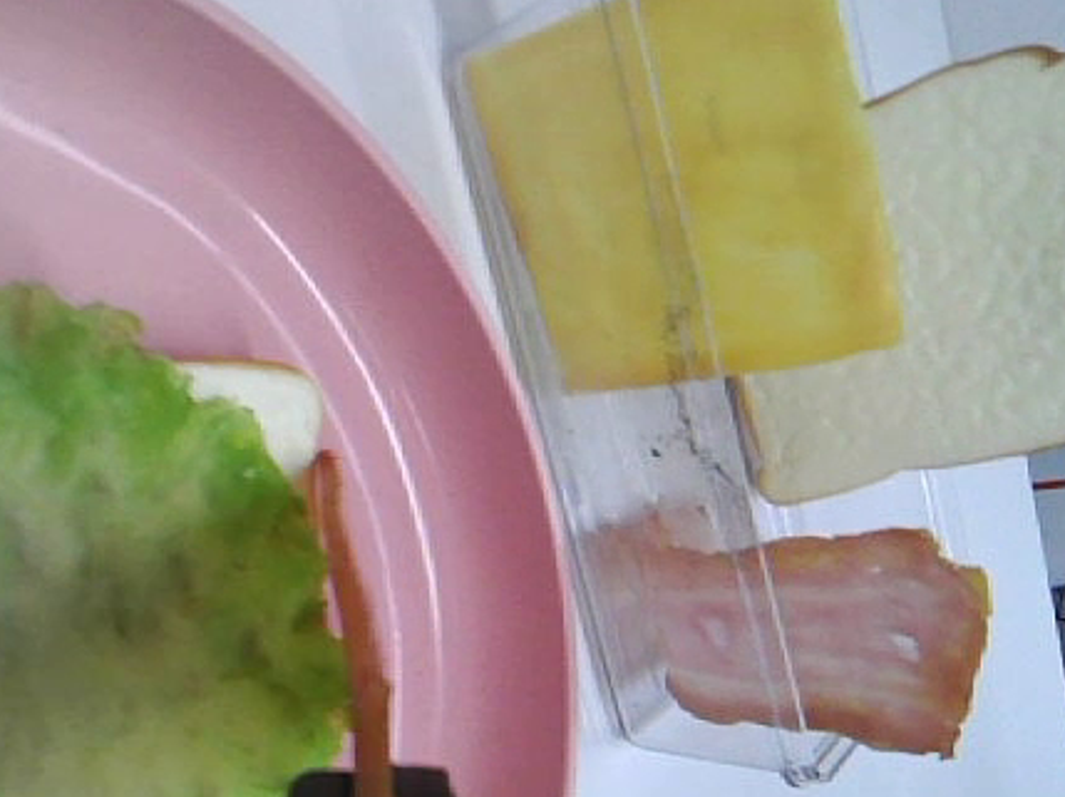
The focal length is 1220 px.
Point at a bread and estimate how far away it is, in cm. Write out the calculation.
Location: (1021, 152)
Opposite edges: (918, 82), (999, 456)
Size in pixels = √((999 − 918)² + (456 − 82)²) = 383 px
Physical size ≈ 10.1 cm
Distance = focal length × physical size ÷ size in pixels = 1220 × 10.1 ÷ 383 = 32.2 cm
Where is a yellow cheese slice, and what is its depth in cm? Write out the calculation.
Location: (768, 155)
Opposite edges: (514, 227), (869, 143)
Size in pixels = √((869 − 514)² + (227 − 143)²) = 365 px
Physical size ≈ 8.0 cm
Distance = focal length × physical size ÷ size in pixels = 1220 × 8.0 ÷ 365 = 26.7 cm
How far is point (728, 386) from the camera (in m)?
0.266
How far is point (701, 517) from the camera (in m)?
0.278
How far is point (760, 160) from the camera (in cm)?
24.5
